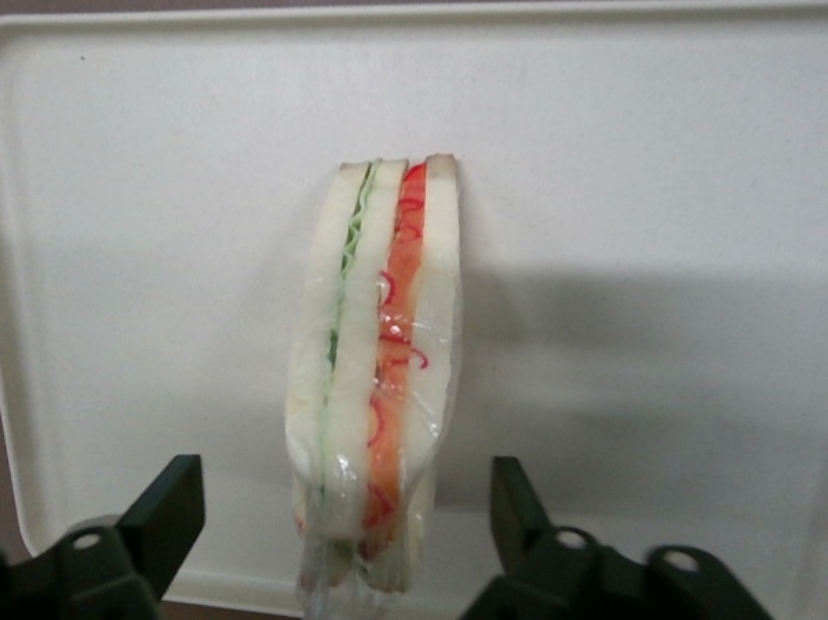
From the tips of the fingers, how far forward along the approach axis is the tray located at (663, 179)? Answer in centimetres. 5.0 centimeters
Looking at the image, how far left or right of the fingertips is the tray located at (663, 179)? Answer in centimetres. 11.4 centimeters right
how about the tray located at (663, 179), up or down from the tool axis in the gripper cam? up
